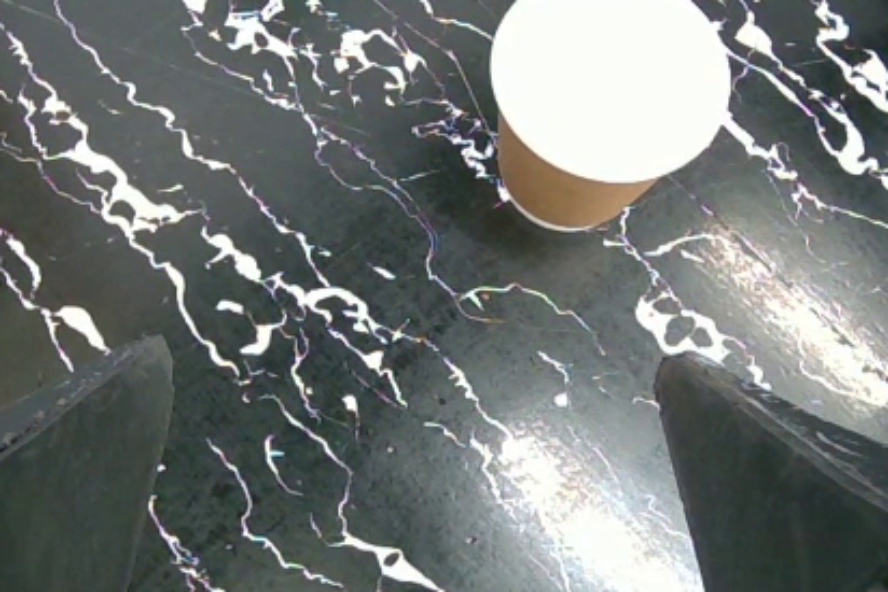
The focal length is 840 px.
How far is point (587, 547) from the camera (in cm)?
34.5
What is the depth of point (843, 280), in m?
0.38
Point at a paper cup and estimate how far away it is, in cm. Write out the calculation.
Position in the image: (606, 65)
Edge pixels: (499, 107), (728, 84)
Apparent size = sqrt((728 - 499)^2 + (107 - 84)^2) = 230 px
Physical size ≈ 8.5 cm
Distance = focal length * physical size / apparent size = 840 * 8.5 / 230 = 31.0 cm
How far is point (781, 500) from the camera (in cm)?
10.1
